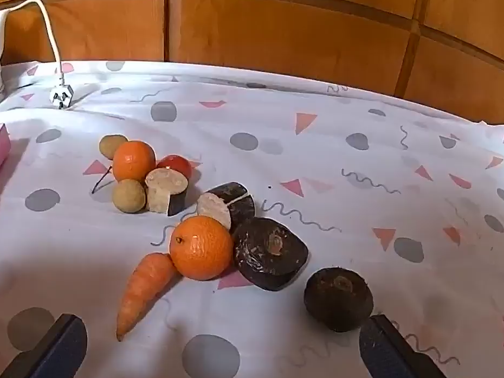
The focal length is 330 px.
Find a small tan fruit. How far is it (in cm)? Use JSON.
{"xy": [128, 197], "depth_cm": 24.1}
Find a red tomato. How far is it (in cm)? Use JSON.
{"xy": [176, 162], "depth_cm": 27.5}
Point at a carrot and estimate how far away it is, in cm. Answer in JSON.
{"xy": [152, 275], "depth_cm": 18.8}
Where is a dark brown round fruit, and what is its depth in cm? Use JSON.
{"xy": [338, 299], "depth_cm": 17.9}
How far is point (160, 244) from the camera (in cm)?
22.9
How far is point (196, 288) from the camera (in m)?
0.202
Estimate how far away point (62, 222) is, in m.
0.232
